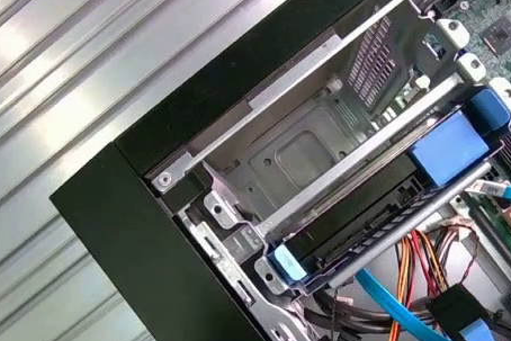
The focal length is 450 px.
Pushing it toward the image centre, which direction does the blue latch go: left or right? Left
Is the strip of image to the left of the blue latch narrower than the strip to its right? No
